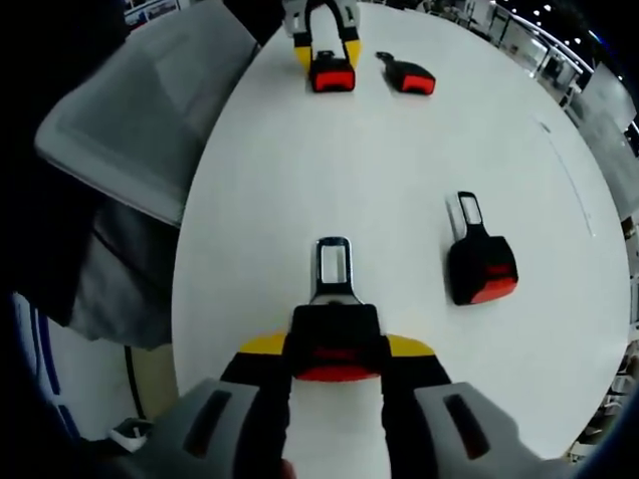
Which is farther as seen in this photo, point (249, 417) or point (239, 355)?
point (239, 355)

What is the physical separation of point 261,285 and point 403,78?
0.869 ft

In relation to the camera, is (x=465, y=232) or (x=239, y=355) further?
(x=465, y=232)

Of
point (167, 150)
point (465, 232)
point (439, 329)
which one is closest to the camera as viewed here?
point (439, 329)

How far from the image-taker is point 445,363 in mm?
110

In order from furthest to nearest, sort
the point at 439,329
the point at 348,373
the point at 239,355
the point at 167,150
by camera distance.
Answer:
the point at 167,150 → the point at 439,329 → the point at 348,373 → the point at 239,355

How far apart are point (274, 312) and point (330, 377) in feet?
0.179

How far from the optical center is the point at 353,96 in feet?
0.661

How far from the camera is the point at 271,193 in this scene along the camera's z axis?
161 mm

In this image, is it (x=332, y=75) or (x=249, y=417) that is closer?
(x=249, y=417)

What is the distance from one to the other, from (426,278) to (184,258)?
0.605 feet

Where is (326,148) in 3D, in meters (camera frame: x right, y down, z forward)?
(0.005, -0.080, 0.174)

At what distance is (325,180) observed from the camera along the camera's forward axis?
16.2cm

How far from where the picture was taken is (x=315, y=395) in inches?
4.35

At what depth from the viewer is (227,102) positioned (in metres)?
0.217

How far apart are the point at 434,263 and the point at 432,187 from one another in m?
0.066

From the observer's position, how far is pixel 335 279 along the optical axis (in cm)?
13.5

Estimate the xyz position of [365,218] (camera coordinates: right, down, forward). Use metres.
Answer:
(0.033, -0.015, 0.149)

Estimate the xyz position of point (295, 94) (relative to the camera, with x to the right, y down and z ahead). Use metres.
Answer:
(-0.029, -0.171, 0.209)

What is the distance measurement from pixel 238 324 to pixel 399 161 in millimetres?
180

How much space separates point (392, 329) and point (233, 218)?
140mm

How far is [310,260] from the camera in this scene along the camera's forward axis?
0.141 m

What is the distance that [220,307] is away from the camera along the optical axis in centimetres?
13.3
